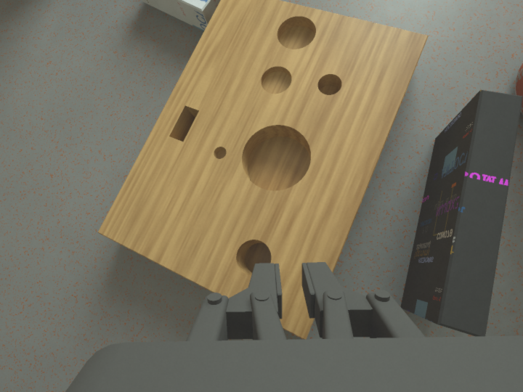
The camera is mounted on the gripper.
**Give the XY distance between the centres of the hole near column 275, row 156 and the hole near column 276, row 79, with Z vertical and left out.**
About 1.8 inches

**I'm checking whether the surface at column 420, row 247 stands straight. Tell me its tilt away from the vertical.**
About 0°

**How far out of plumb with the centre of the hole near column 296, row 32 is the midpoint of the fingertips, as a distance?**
About 5.4 inches

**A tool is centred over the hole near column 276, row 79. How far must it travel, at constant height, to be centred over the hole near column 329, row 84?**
About 1.2 inches

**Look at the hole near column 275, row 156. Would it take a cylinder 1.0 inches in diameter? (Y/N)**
Y

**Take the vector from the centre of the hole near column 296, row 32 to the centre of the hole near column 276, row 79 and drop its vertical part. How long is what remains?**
About 1.3 inches

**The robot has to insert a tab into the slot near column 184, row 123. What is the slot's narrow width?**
About 0.4 inches

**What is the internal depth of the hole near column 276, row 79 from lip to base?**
About 0.2 inches

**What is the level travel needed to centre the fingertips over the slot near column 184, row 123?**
About 4.1 inches

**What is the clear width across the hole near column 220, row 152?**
About 0.3 inches

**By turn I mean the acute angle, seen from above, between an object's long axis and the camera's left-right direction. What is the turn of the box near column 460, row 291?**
About 73°

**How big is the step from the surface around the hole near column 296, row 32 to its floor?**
About 0.3 inches

